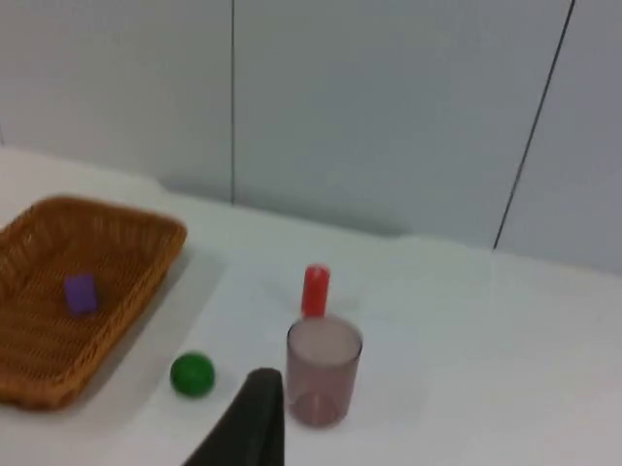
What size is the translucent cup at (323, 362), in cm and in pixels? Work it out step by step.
Actual size ≈ 10.5 cm
Edge pixels: (322, 426), (325, 317)
Size in pixels = √((325 - 322)² + (426 - 317)²) = 109 px
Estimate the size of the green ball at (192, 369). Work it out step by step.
Actual size ≈ 4.3 cm
Edge pixels: (192, 352), (192, 397)
Size in pixels = 397 - 352 = 45 px
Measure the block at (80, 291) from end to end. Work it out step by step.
Actual size ≈ 4.6 cm
Edge pixels: (78, 274), (83, 314)
Size in pixels = √((83 - 78)² + (314 - 274)²) = 40 px
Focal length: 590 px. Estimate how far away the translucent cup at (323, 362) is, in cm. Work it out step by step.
Depth = focal length × actual size / size in pixels = 590 × 10.5 / 109 = 56.8 cm
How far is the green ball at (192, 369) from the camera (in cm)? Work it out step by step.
Depth = focal length × actual size / size in pixels = 590 × 4.3 / 45 = 56.4 cm
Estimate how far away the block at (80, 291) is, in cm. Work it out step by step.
Depth = focal length × actual size / size in pixels = 590 × 4.6 / 40 = 67.8 cm
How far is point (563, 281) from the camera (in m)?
0.817
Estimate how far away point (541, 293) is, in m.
0.789
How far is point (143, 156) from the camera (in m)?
0.929
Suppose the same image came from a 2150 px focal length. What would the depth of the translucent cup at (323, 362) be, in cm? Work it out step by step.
Depth = focal length × actual size / size in pixels = 2150 × 10.5 / 109 = 207.1 cm
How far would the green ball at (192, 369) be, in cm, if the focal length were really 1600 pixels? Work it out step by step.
Depth = focal length × actual size / size in pixels = 1600 × 4.3 / 45 = 152.9 cm
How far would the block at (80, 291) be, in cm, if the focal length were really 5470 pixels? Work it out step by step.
Depth = focal length × actual size / size in pixels = 5470 × 4.6 / 40 = 629.0 cm
